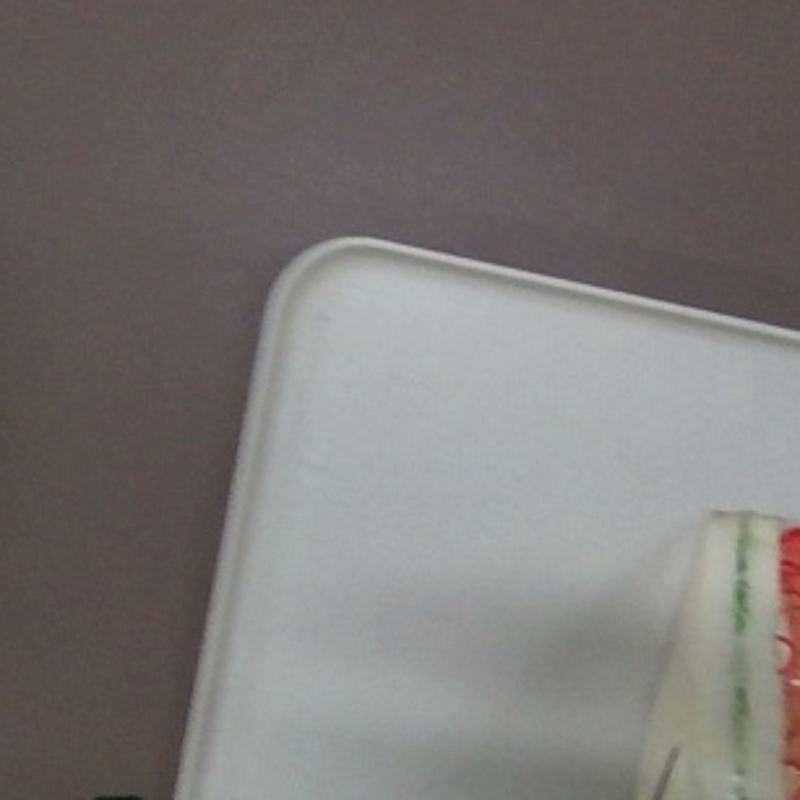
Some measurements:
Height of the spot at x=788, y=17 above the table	0.0 centimeters
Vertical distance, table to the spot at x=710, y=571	1.6 centimeters
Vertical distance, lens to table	38.3 centimeters
